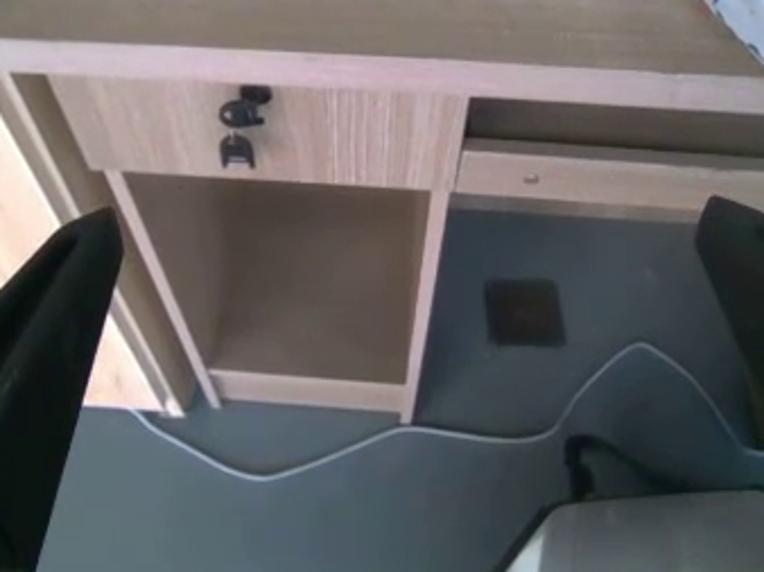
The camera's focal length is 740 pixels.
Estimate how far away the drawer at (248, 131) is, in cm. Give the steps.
Physical span ≈ 29.5 cm
Opposite edges: (68, 121), (459, 144)
Span in pixels = sqrt((459 - 68)^2 + (144 - 121)^2) = 392 px
Distance from the camera = focal length * physical span / span in pixels = 740 * 29.5 / 392 = 55.7 cm
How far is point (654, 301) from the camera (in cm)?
119.5
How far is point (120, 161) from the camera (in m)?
0.598
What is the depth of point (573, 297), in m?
1.197
